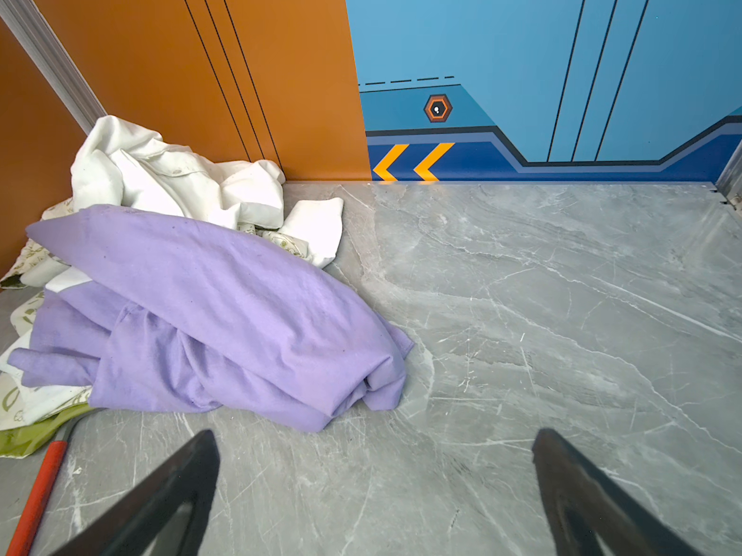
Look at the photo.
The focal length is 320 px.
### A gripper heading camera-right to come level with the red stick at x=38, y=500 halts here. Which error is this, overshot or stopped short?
Overshot

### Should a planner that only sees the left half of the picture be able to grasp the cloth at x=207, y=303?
Yes

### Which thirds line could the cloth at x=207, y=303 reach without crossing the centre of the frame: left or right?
Left

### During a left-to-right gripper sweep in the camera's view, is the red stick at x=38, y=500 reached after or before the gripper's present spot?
Before

